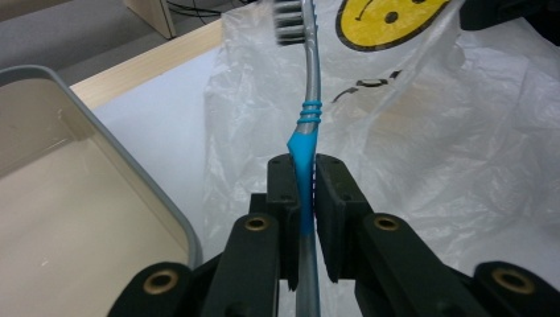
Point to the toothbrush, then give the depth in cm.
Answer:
(311, 119), 9.9 cm

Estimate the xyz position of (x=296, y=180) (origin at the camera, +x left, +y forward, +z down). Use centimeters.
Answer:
(-0.5, 8.9, 0.7)

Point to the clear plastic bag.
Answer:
[428,139]

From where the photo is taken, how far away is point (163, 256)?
236mm

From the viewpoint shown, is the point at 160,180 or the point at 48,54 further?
the point at 48,54

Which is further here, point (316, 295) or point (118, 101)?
point (118, 101)

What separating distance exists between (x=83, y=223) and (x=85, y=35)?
1959 millimetres

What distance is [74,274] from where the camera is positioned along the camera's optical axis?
22.8 centimetres

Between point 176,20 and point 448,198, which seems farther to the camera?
point 176,20

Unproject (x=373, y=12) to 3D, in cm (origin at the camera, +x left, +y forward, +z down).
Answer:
(-8.9, 27.2, -14.0)

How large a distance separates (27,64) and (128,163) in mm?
1934

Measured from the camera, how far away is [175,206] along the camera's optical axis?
169 mm

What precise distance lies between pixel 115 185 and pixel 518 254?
36.8cm

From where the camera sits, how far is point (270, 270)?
0.053 metres

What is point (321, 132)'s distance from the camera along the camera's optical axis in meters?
0.319

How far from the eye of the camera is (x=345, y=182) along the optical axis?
0.271 feet

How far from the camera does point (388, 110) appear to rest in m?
0.338

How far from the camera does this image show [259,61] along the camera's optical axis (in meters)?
0.345

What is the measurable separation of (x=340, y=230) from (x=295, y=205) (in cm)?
1.3
